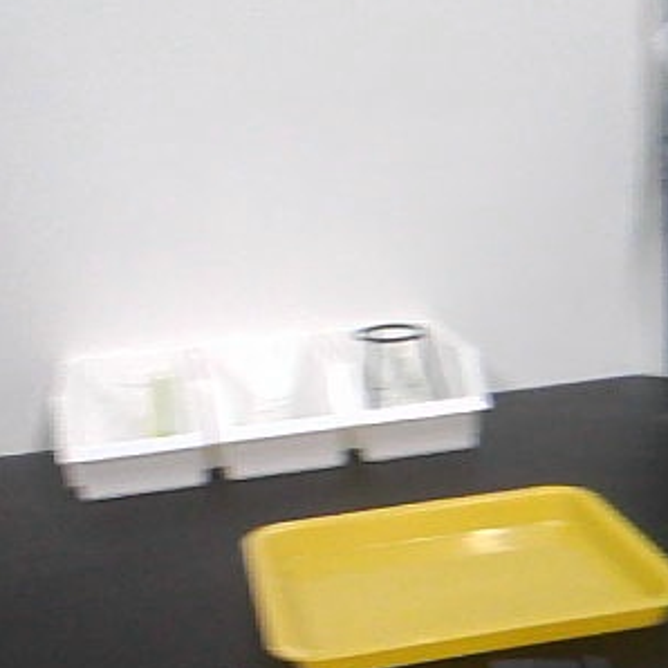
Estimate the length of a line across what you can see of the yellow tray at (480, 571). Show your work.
True size ≈ 34.0 cm
Edges: (256, 608), (652, 544)
Apparent size = √((652 - 256)² + (608 - 544)²) = 401 px
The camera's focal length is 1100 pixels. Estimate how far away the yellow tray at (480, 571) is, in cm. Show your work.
Distance from the camera = focal length × true size / apparent size = 1100 × 34.0 / 401 = 93.3 cm
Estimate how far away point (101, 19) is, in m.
1.249
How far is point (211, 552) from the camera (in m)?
1.061
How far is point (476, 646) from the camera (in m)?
0.836
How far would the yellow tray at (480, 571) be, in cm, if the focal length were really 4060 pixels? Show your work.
Distance from the camera = focal length × true size / apparent size = 4060 × 34.0 / 401 = 344.2 cm
